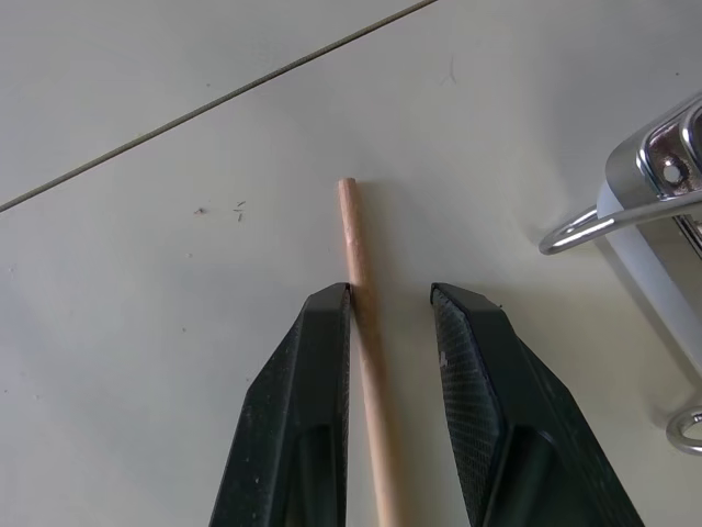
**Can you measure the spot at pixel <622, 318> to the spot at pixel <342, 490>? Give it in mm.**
86 millimetres

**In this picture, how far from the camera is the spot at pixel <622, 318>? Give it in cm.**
11.0 centimetres

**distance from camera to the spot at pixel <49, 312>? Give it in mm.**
106 millimetres

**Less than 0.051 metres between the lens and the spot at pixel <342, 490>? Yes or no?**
no

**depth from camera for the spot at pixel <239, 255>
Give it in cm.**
10.9 centimetres

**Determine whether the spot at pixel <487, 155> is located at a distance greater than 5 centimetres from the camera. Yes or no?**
yes

